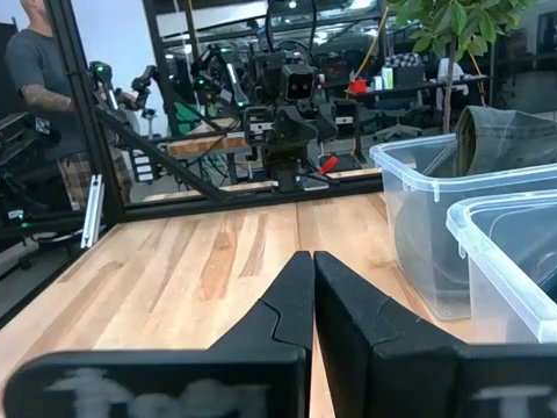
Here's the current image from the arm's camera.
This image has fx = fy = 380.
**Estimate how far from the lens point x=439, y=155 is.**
about 46.4cm

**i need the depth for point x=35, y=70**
about 180.5cm

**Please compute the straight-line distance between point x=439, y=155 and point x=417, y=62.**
about 452.6cm

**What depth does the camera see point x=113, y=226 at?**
about 76.8cm

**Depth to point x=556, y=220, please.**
about 25.1cm

